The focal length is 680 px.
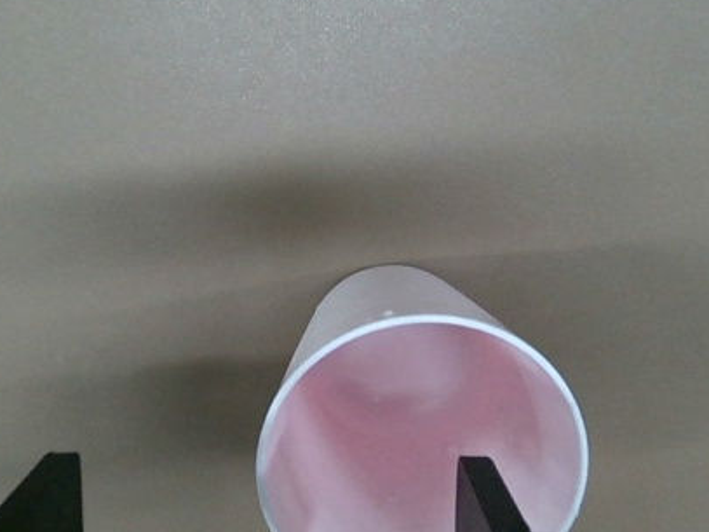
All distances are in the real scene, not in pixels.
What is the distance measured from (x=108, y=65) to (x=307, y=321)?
108 mm

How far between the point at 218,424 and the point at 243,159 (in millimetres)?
95

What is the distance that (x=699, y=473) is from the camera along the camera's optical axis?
258mm

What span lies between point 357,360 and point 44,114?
0.439 feet

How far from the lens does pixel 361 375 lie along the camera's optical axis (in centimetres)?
23.9

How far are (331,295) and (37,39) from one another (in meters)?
0.126

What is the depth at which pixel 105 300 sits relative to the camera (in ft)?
0.752

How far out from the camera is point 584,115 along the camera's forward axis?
8.75 inches

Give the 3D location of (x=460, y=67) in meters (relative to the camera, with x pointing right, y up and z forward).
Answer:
(0.034, 0.064, 0.216)

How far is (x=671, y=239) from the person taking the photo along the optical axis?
23.5 centimetres

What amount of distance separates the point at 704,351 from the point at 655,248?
0.043 meters

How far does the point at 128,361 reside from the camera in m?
0.235

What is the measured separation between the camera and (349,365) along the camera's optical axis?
238 millimetres

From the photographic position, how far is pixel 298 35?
0.690ft

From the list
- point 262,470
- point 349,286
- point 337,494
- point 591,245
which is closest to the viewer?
point 262,470

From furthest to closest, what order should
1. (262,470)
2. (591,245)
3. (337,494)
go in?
1. (591,245)
2. (337,494)
3. (262,470)

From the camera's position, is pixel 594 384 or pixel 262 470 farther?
pixel 594 384

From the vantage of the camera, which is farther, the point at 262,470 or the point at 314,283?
the point at 314,283

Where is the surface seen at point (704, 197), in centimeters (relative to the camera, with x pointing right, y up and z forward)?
(11.7, 2.3, 23.1)

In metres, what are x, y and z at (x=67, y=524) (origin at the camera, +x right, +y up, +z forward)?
(-0.062, -0.055, 0.144)

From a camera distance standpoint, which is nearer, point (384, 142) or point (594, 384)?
point (384, 142)

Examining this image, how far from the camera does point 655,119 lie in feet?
0.734

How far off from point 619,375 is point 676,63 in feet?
0.354
